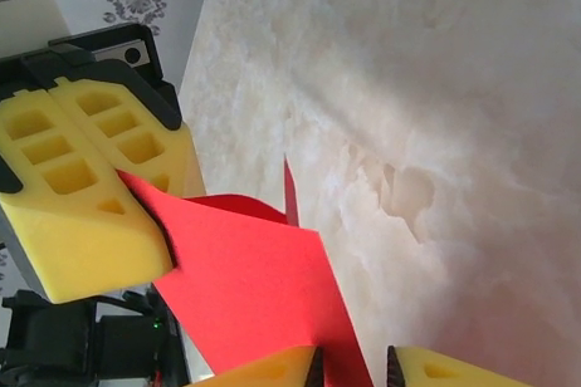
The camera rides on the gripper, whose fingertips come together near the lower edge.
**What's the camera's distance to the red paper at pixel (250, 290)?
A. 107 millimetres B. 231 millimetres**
A

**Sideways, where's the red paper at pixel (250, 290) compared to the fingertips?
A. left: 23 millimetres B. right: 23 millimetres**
A

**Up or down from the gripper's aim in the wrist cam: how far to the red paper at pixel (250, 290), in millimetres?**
Up: 5 millimetres

